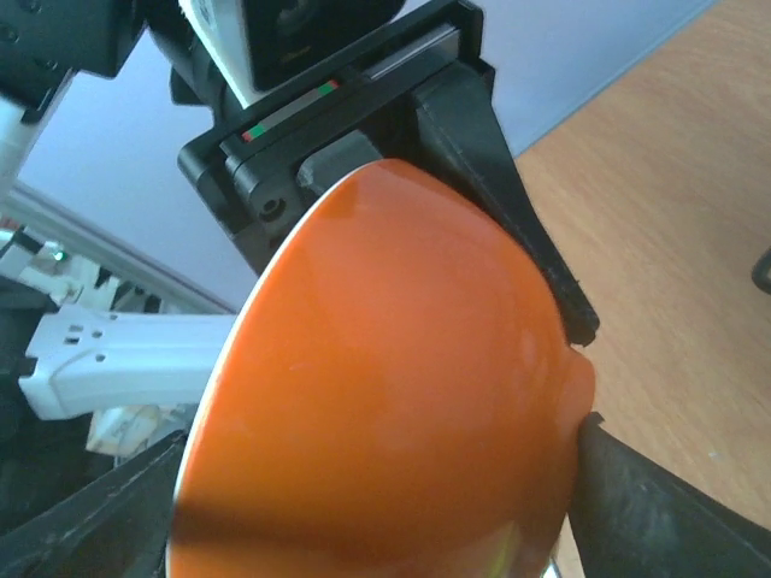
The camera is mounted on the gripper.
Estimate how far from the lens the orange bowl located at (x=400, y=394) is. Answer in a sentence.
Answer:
The camera is 2.9 in from the orange bowl.
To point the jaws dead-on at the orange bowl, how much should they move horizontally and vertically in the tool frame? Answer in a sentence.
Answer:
It needs 0.1 in to the right and 1.0 in up.
